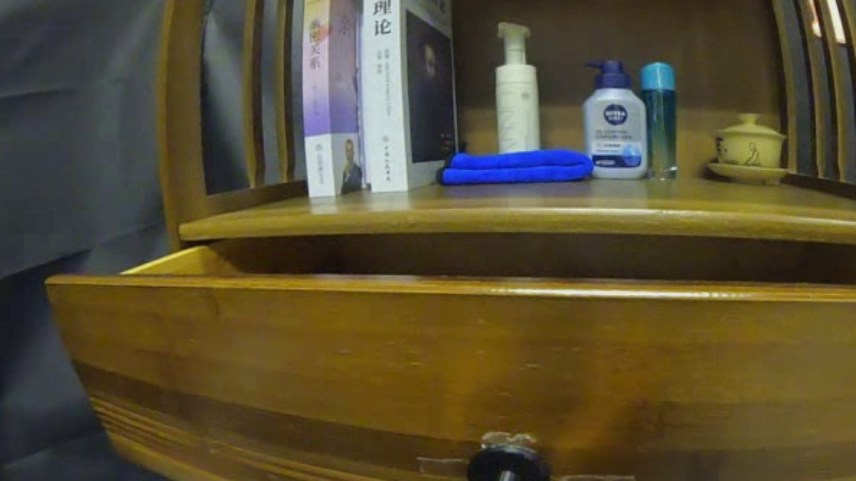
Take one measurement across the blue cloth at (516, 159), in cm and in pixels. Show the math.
True size ≈ 12.6 cm
Edges: (448, 162), (588, 157)
Apparent size = √((588 − 448)² + (162 − 157)²) = 140 px
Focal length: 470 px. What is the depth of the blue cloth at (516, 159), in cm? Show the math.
Depth = focal length × true size ÷ apparent size = 470 × 12.6 ÷ 140 = 42.3 cm
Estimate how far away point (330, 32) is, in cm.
33.4
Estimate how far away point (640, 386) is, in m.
0.13
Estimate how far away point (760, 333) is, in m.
0.12
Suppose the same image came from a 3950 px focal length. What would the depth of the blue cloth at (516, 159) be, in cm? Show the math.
Depth = focal length × true size ÷ apparent size = 3950 × 12.6 ÷ 140 = 355.5 cm
